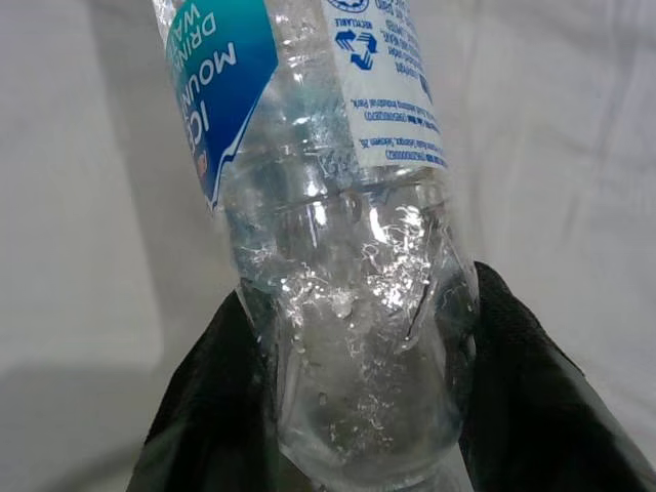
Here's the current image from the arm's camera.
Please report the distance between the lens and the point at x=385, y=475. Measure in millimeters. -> 76 millimetres.
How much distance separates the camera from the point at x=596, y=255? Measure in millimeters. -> 125 millimetres.
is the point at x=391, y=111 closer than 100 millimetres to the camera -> Yes.
